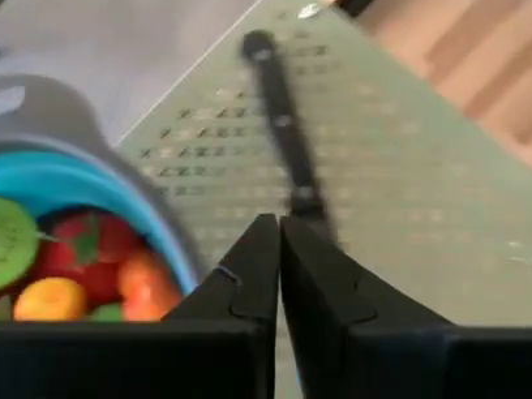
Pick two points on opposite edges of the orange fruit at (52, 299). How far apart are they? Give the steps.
Actual size ≈ 3.0 cm
Endpoints: (17, 299), (86, 299)
Apparent size = 86 − 17 = 69 px
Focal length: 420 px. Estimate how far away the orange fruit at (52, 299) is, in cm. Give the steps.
Depth = focal length × actual size / apparent size = 420 × 3.0 / 69 = 18.3 cm
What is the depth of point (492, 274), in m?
0.205
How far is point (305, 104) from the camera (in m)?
0.238
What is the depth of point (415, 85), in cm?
22.8
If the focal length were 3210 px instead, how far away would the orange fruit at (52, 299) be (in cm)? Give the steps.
Depth = focal length × actual size / apparent size = 3210 × 3.0 / 69 = 139.6 cm
